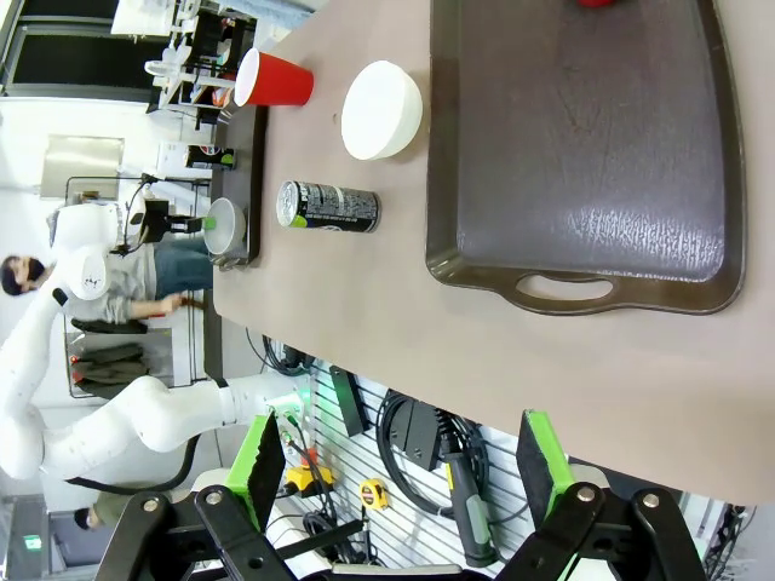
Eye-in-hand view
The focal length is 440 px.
(1) Please tell me how long the black-grey can located at (305,205) is.
Solution: Around 119 millimeters, longest side.
(2) Guess how far the black-grey can located at (305,205) is from the lens.
Solution: The camera is 452 millimeters from the black-grey can located at (305,205).
(3) Camera-to-bowl located at (383,102) range?
Solution: 427 millimeters or so.
(4) What distance is the cup located at (270,79) from the camera at?
Solution: The cup located at (270,79) sits about 582 millimeters away.
(5) how wide the black-grey can located at (305,205) is?
Solution: About 49 millimeters.
